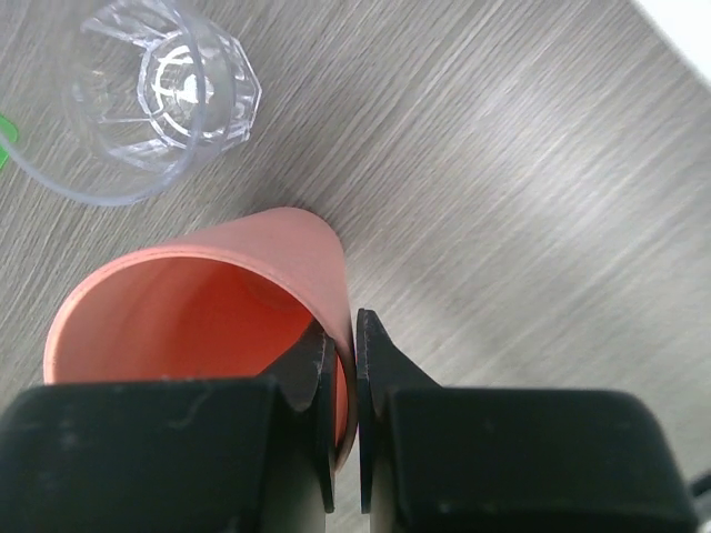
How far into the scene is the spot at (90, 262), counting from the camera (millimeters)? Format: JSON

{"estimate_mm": 267}

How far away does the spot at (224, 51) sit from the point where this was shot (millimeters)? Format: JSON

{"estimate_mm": 219}

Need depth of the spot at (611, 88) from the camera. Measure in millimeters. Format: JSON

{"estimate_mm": 207}

